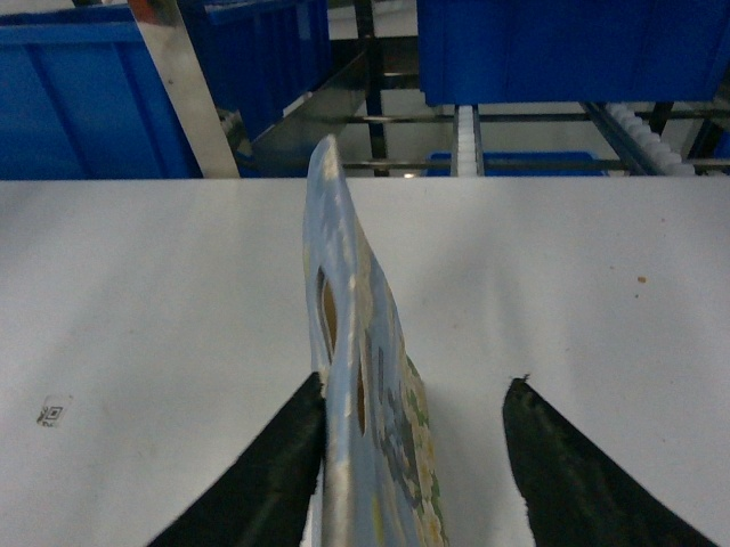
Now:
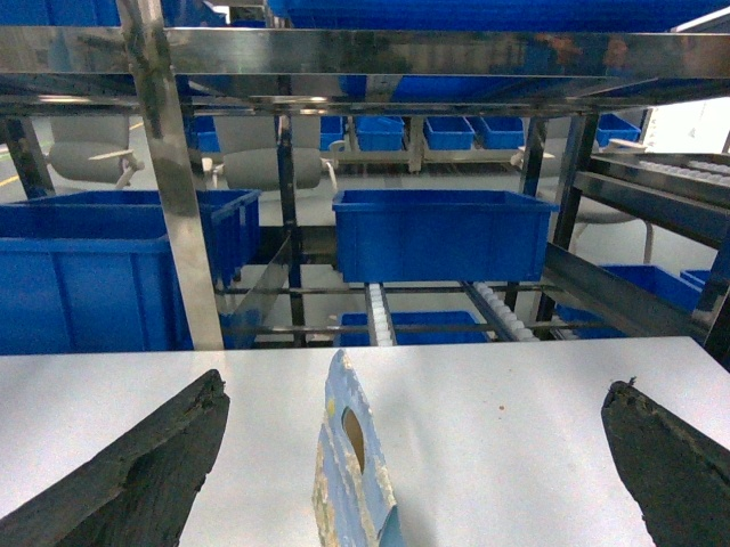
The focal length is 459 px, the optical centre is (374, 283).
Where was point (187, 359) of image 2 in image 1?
[191, 189]
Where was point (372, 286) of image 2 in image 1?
[462, 109]
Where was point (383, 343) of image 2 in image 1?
[465, 177]
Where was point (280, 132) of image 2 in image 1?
out of view
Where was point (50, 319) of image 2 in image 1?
[54, 140]
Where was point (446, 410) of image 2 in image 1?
[547, 277]
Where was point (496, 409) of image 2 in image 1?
[633, 281]
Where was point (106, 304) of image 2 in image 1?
[107, 120]
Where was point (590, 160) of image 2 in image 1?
out of view
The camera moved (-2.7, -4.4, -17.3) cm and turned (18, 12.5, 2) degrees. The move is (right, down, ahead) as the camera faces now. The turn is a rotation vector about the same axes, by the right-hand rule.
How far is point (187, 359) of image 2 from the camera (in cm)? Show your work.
Match in image 1: (191, 189)
Lens distortion: small
Without the rotation = (191, 189) rotated by (-18, -12.5, -2) degrees = (64, 342)
Parallax in x = 64 − 187 = -123 px
Pixels from centre = 64 − 374 = -310 px
Depth = (focal length × move right − pixels from centre × move ahead) / parallax = (459 × (-2.7) − (-310) × (-17.3)) / (-123) = (-1239.3 − 5363) / (-123) = -6602.3 / (-123) = 53.7 cm
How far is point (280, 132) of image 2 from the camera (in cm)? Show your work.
Match in image 1: out of view, so can't triangulate
Estimated depth ≈ 109.1 cm
